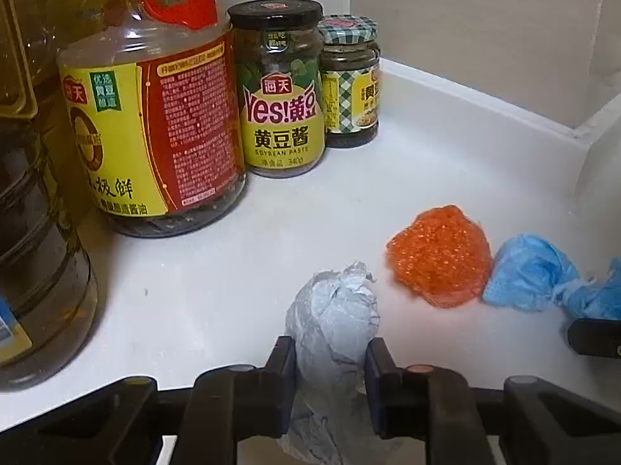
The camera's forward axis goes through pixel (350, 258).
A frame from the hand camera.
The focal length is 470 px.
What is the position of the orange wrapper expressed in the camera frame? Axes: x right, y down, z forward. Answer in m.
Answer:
0.054, 0.011, 0.231
